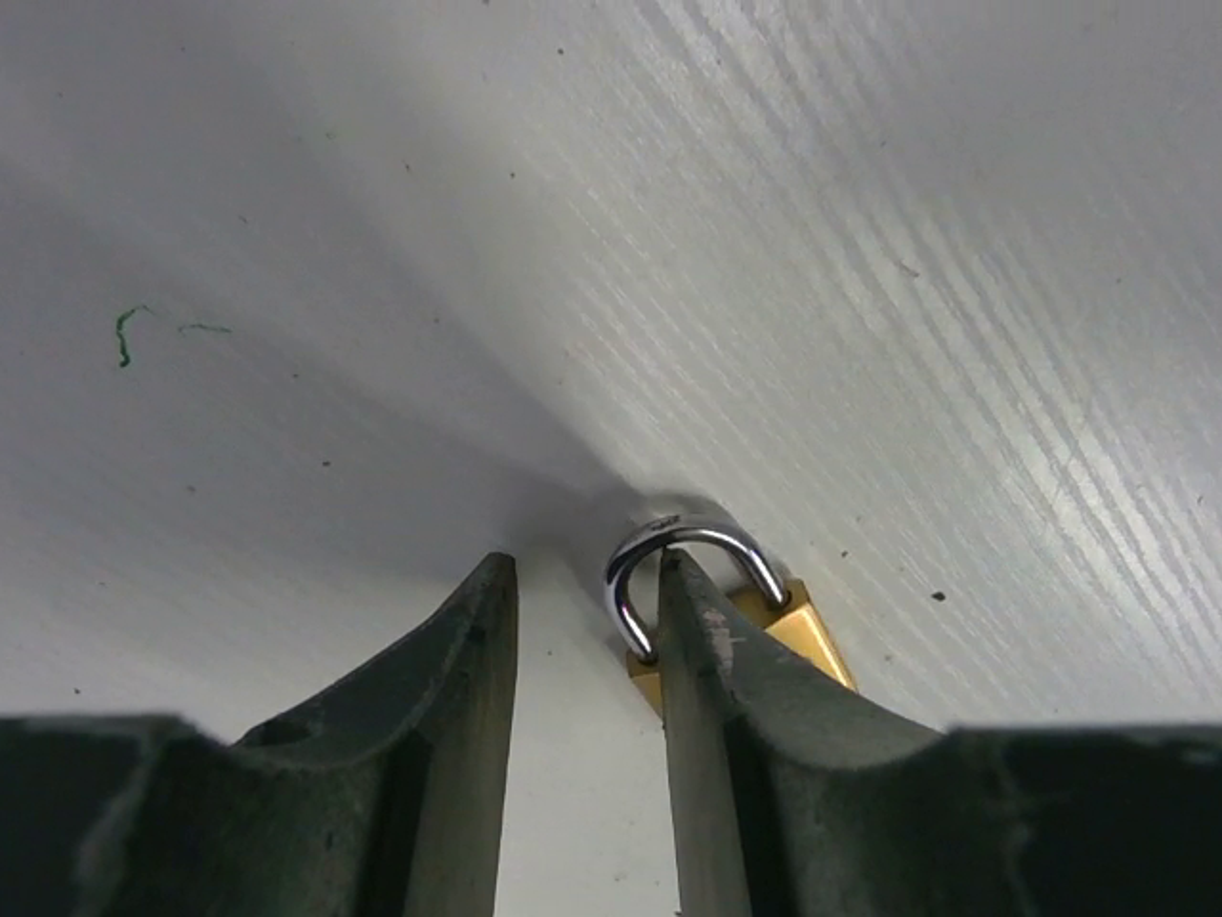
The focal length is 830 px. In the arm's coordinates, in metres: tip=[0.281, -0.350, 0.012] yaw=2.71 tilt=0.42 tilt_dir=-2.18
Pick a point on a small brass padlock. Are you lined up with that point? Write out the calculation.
Small brass padlock: pixel (772, 602)
Spot straight below the gripper: (585, 558)
Error right in the picture: about 0.035 m
Error up in the picture: about -0.011 m
Picture right, in the arm's axes = (cos(yaw), sin(yaw)) = (cos(2.71), sin(2.71)) = (-0.908, 0.418)
Picture up, in the arm's axes = (-sin(yaw), cos(yaw)) = (-0.418, -0.908)
Move = error right * picture right + error up * picture up = 0.035 * (-0.908, 0.418) + (-0.011) * (-0.418, -0.908) = (-0.027, 0.025) m
New position = tip + move = (0.281, -0.350) + (-0.027, 0.025) = (0.254, -0.325) m
Length of the move = sqrt((-0.027)^2 + 0.025^2) = 0.037 m
Lined up (within 0.02 m)? 0.037 >= 0.02, so no
